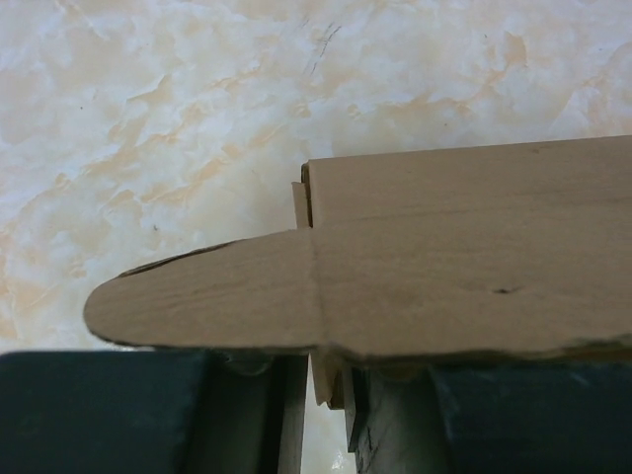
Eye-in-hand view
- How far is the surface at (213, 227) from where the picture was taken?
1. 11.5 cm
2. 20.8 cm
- 2
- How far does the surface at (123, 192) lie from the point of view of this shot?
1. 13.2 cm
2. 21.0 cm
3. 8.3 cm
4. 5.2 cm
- 2
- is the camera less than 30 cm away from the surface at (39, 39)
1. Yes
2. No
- 1
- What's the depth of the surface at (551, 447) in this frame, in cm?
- 2.9 cm.
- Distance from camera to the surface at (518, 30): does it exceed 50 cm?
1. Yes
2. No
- 2
